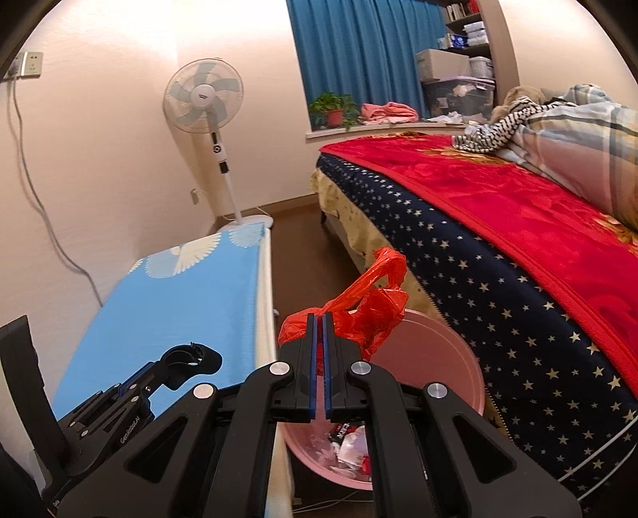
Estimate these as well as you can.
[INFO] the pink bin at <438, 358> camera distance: 0.298 meters.
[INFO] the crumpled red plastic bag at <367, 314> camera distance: 0.135 meters.
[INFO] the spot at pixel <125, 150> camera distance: 0.606 meters.
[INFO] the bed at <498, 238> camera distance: 0.211 meters.
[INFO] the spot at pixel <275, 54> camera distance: 1.128 meters.
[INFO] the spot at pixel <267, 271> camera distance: 0.478 meters.
